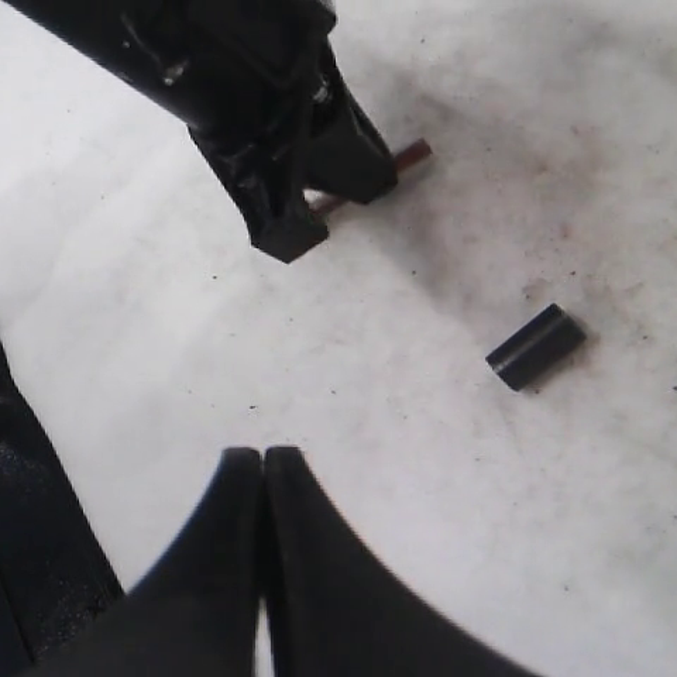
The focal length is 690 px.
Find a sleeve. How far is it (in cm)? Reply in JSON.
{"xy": [535, 346], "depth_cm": 26.2}
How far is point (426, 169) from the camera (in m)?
0.321
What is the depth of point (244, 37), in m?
0.226
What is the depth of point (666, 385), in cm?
24.8
